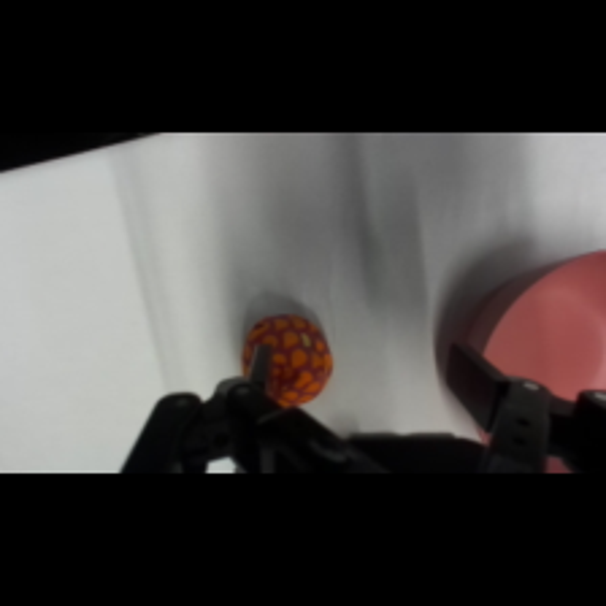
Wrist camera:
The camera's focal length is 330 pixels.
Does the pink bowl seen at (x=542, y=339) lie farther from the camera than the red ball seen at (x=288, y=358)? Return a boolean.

True

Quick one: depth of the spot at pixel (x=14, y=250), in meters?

The camera is 0.256 m from the spot at pixel (x=14, y=250).

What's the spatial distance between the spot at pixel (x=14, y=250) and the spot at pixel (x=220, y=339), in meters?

I get 0.174 m.

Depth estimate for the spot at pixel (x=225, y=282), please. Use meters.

Looks like 0.257 m.

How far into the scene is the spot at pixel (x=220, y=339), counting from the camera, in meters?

Roughly 0.265 m from the viewpoint.

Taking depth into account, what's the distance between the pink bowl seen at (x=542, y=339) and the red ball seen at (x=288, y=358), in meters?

They're about 0.204 m apart.

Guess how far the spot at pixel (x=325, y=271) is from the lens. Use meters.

Approximately 0.255 m.

